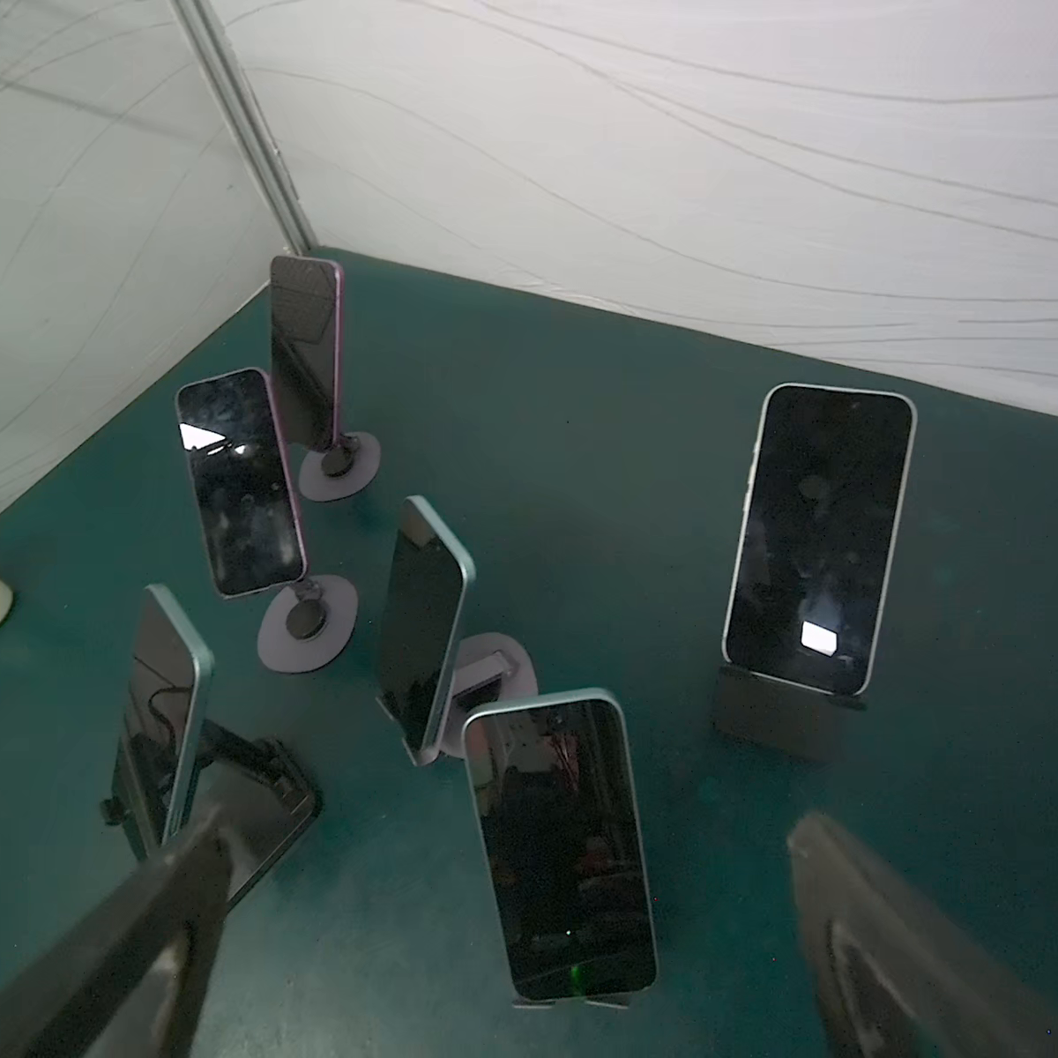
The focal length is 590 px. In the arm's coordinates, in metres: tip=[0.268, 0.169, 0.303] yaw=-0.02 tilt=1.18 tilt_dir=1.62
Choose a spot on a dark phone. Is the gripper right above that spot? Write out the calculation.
Dark phone: at (830, 465)
Spot straight below the gripper: (598, 980)
Gap right in the image ≈ 0.145 m
Gap up in the image ≈ 0.194 m
Image right, in the arm's axes = (cos(yaw), sin(yaw)) = (cos(-0.02), sin(-0.02)) = (1.000, -0.020)
Image up, in the arm's axes = (-sin(yaw), cos(yaw)) = (0.020, 1.000)
Move = gap right * image right + gap up * image up = 0.145 * (1.000, -0.020) + 0.194 * (0.020, 1.000) = (0.149, 0.191) m
Goal = tip + move = (0.268, 0.169) + (0.149, 0.191) = (0.417, 0.360) m
Distance to move = sqrt(0.149^2 + 0.191^2) = 0.242 m
Lined up (within 0.02 m)? 0.242 >= 0.02, so no
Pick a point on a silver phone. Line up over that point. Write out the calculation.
Silver phone: at (542, 747)
Spot straight below the gripper: (598, 980)
Gap right in the image ≈ -0.011 m
Gap up in the image ≈ 0.071 m
Image right, in the arm's axes = (cos(yaw), sin(yaw)) = (cos(-0.02), sin(-0.02)) = (1.000, -0.020)
Image up, in the arm's axes = (-sin(yaw), cos(yaw)) = (0.020, 1.000)
Move = gap right * image right + gap up * image up = -0.011 * (1.000, -0.020) + 0.071 * (0.020, 1.000) = (-0.010, 0.071) m
Goal = tip + move = (0.268, 0.169) + (-0.010, 0.071) = (0.258, 0.240) m
Distance to move = sqrt((-0.010)^2 + 0.071^2) = 0.072 m
Lined up already (within 0.02 m)? 0.072 >= 0.02, so no
